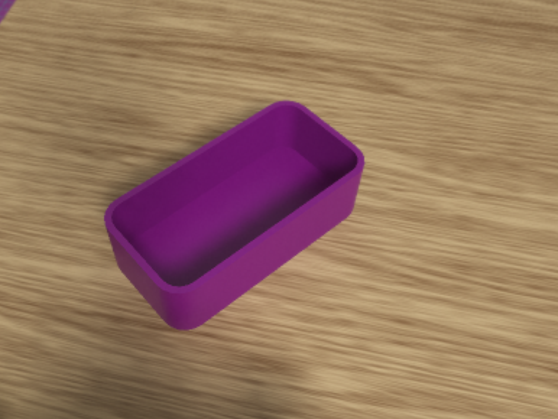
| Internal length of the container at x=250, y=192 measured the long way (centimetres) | 9.1 centimetres |
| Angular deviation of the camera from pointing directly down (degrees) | 37° |
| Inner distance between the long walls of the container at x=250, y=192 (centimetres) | 4.4 centimetres |
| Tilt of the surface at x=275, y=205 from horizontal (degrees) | 0° |
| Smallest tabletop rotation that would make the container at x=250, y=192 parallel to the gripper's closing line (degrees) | 39° |
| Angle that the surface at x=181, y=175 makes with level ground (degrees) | 89° |
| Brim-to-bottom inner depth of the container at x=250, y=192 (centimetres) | 2.5 centimetres |
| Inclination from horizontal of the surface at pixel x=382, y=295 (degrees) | 0° |
